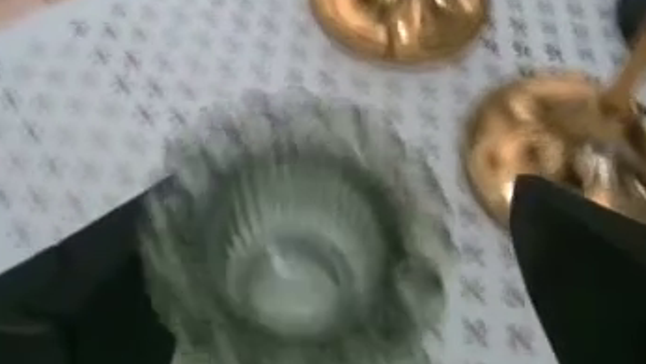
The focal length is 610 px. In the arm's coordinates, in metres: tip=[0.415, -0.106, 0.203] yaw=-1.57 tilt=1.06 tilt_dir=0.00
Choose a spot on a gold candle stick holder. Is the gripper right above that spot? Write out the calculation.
Gold candle stick holder: at (559, 127)
Spot straight below the gripper: (343, 321)
Offset right in the image: about 0.062 m
Offset up in the image: about 0.049 m
Image right, in the arm's axes = (cos(yaw), sin(yaw)) = (cos(-1.57), sin(-1.57)) = (0.001, -1.000)
Image up, in the arm's axes = (-sin(yaw), cos(yaw)) = (1.000, 0.001)
Move = offset right * image right + offset up * image up = 0.062 * (0.001, -1.000) + 0.049 * (1.000, 0.001) = (0.049, -0.062) m
New position = tip + move = (0.415, -0.106) + (0.049, -0.062) = (0.464, -0.168) m
Length of the move = sqrt(0.049^2 + (-0.062)^2) = 0.079 m
Lined up (within 0.02 m)? 0.079 >= 0.02, so no
